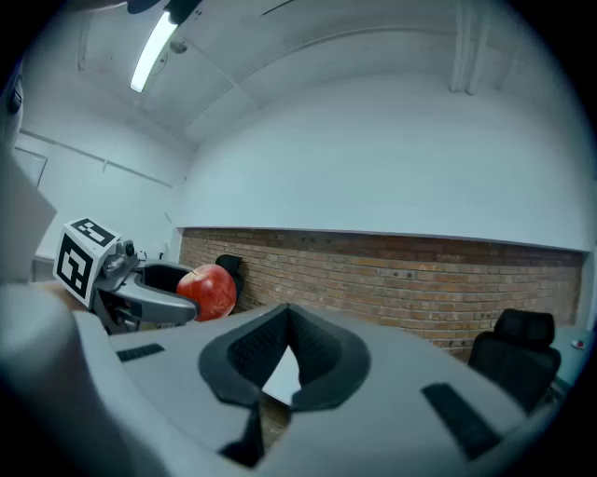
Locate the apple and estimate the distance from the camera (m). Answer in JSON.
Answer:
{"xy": [207, 291], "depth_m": 0.145}

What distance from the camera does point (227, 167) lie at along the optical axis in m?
1.393

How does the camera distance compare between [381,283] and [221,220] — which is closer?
[381,283]

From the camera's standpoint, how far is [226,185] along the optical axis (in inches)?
52.31

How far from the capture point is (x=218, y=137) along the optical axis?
5.560 ft

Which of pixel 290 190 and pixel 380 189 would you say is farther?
pixel 290 190

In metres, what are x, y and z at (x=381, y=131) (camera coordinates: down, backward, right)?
(-0.722, -0.739, 0.580)

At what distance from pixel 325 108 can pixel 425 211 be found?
1140 mm

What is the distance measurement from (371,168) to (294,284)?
934 mm

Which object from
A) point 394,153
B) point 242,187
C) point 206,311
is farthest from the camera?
point 242,187

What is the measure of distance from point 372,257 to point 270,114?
1737 mm

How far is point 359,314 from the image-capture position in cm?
77.4

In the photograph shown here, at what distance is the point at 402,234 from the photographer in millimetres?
658

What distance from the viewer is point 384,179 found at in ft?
2.321

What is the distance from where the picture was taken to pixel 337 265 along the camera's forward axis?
0.894 m

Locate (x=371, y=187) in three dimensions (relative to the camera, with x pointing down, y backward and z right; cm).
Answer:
(-29.0, -73.6, 43.4)

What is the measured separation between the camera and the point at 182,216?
5.743 ft

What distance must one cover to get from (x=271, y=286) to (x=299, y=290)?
24.2 centimetres
